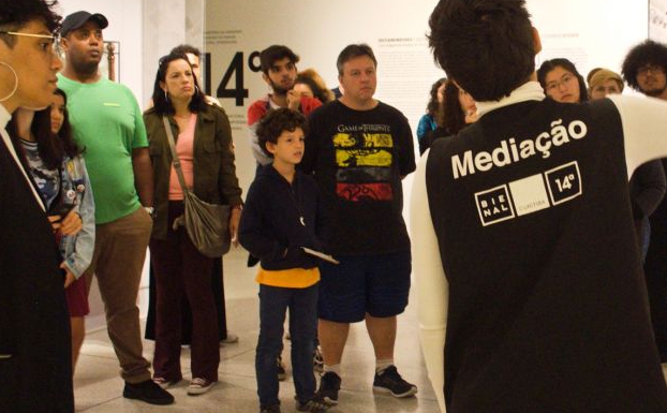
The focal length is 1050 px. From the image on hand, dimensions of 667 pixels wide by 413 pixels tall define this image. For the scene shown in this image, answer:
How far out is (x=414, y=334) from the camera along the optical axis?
6615 millimetres

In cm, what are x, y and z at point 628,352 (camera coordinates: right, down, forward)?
(46, 23, 161)

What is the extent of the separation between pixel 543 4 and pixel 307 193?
17.0ft

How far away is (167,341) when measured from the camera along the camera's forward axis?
5.33 m

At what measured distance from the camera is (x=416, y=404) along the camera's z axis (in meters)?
4.93

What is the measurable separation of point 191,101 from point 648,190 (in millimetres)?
2284

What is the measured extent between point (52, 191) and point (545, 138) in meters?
2.80

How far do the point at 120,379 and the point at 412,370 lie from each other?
1528mm

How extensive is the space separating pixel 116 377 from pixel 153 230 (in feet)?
2.83

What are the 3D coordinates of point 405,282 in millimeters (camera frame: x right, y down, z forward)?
(343, 360, 4956)

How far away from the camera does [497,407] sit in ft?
5.34

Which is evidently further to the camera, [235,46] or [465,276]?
[235,46]

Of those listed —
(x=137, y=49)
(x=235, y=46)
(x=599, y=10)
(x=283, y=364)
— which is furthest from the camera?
(x=235, y=46)

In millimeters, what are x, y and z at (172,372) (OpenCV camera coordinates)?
(-815, 842, 5367)

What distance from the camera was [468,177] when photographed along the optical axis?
5.43ft

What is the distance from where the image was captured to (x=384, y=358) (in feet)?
17.0

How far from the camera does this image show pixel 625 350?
1605 millimetres

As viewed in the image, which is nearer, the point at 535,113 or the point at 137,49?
the point at 535,113

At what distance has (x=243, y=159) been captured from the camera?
1100 centimetres

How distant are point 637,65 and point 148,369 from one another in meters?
2.82

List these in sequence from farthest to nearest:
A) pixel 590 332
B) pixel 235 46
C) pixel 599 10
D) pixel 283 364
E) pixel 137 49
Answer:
pixel 235 46
pixel 599 10
pixel 137 49
pixel 283 364
pixel 590 332

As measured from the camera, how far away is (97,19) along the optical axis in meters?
4.61

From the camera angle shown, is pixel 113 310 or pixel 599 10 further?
pixel 599 10
